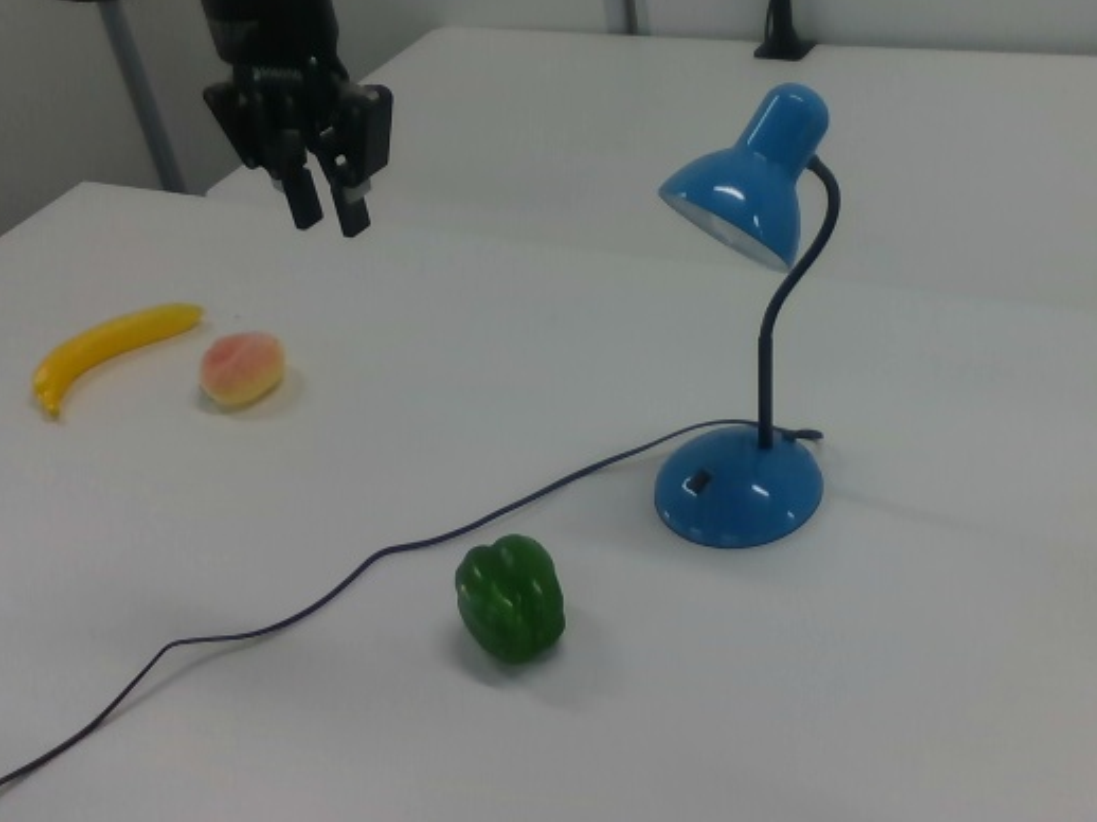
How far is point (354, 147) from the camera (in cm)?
79.6
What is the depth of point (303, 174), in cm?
85.8
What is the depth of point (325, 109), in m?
0.795
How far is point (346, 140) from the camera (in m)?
0.821
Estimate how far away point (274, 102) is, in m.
0.811
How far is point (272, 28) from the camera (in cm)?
75.6
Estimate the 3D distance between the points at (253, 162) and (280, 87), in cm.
6.9
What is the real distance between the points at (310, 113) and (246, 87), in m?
0.052
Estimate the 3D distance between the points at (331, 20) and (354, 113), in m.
0.059
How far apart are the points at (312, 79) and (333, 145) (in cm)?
4.6
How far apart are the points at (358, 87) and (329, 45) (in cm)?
3.1
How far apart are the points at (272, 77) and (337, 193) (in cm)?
8.3
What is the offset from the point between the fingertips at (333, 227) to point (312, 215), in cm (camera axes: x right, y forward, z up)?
-1.6, 0.7, 0.9
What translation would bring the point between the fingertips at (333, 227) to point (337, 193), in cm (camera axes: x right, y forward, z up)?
1.1, -3.5, 1.9
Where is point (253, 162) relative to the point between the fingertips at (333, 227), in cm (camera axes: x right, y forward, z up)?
-5.0, -1.5, 4.2
